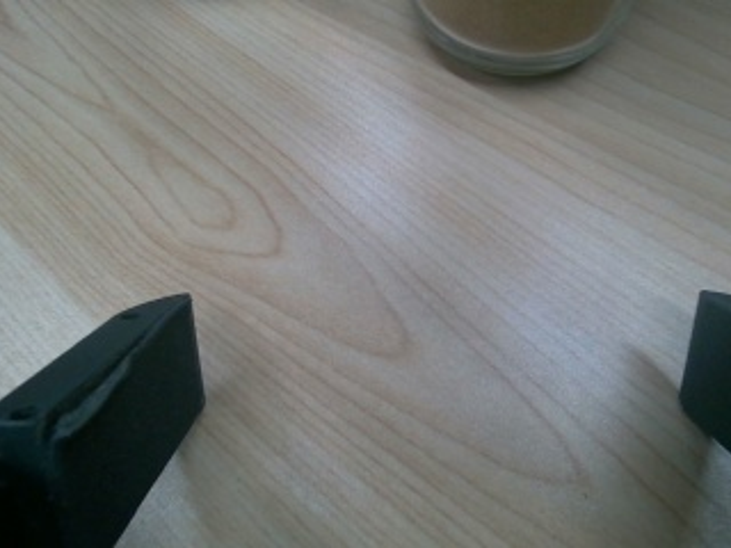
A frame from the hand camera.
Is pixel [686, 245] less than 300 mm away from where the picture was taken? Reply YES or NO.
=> YES
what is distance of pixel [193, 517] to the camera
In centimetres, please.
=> Roughly 10.6 cm.
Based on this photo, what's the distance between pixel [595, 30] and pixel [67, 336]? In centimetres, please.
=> That's roughly 18.6 cm.
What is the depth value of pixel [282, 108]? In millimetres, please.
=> Pixel [282, 108] sits about 169 mm away.
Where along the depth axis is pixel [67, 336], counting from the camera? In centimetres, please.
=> It's roughly 13.4 cm from the lens.
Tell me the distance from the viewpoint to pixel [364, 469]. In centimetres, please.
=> The depth is 11.4 cm.
